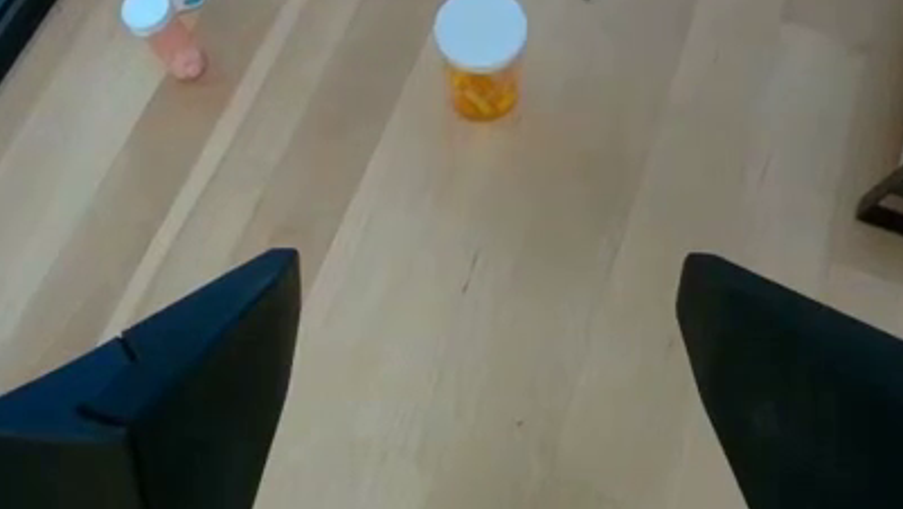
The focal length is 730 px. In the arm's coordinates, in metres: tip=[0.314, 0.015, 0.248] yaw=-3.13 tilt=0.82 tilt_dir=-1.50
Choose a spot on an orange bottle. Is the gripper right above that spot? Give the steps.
Orange bottle: at (483, 55)
Spot straight below the gripper: (487, 454)
Gap right in the picture ≈ 0.005 m
Gap up in the picture ≈ 0.171 m
Picture right, in the arm's axes = (cos(yaw), sin(yaw)) = (cos(-3.13), sin(-3.13)) = (-1.000, -0.012)
Picture up, in the arm's axes = (-sin(yaw), cos(yaw)) = (0.012, -1.000)
Move = gap right · picture right + gap up · picture up = 0.005 · (-1.000, -0.012) + 0.171 · (0.012, -1.000) = (-0.003, -0.171) m
Target = tip + move = (0.314, 0.015) + (-0.003, -0.171) = (0.311, -0.156) m
Length of the move = √((-0.003)² + (-0.171)²) = 0.171 m
Lined up (within 0.02 m)? 0.171 ≥ 0.02, so no
